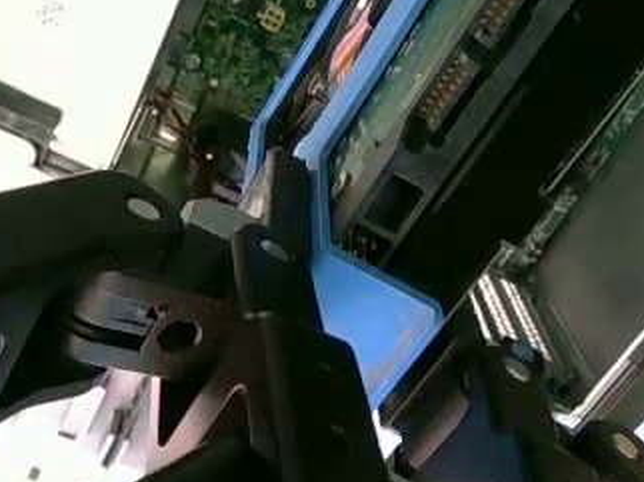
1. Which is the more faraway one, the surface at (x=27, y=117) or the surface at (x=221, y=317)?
the surface at (x=27, y=117)
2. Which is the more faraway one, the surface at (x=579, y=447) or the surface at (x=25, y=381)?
the surface at (x=579, y=447)
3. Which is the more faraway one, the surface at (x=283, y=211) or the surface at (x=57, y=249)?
the surface at (x=283, y=211)
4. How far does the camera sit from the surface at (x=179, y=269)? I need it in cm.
11.0 cm
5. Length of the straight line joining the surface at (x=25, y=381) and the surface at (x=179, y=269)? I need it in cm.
2.5 cm
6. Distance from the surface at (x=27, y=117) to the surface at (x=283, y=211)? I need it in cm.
19.2 cm
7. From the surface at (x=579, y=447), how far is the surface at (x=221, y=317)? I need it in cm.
5.9 cm
